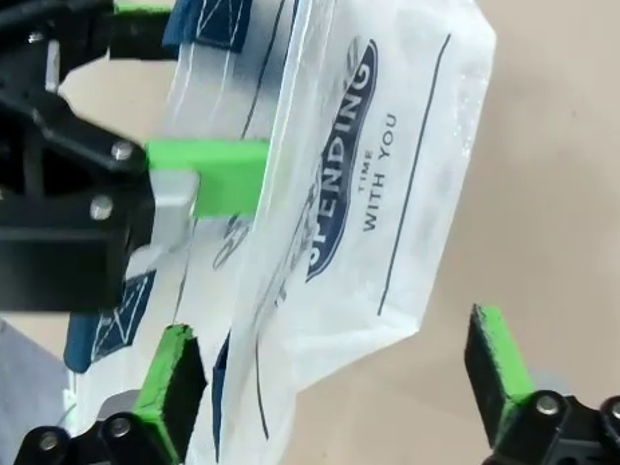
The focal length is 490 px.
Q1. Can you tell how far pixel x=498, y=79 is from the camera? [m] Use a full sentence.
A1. In this image, the depth of pixel x=498, y=79 is roughly 0.340 meters.

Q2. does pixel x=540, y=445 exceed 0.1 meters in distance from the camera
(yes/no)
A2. No

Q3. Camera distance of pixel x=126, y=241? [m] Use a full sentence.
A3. Pixel x=126, y=241 lies at roughly 0.113 meters from the camera.

